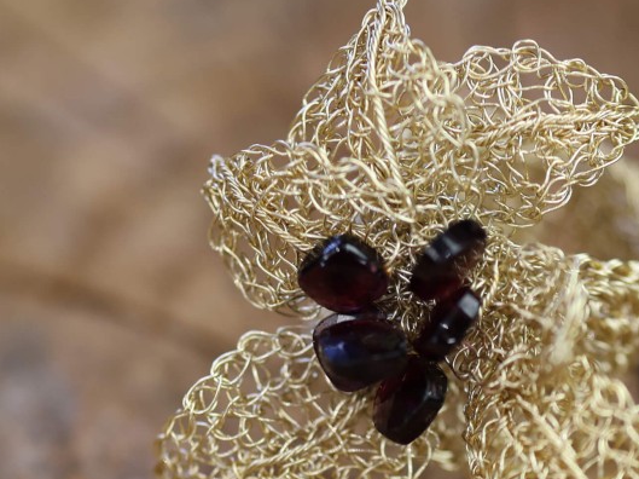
<question>Give me the range from the camera to the ring seen at (447, 329).</question>
<answer>95 millimeters</answer>
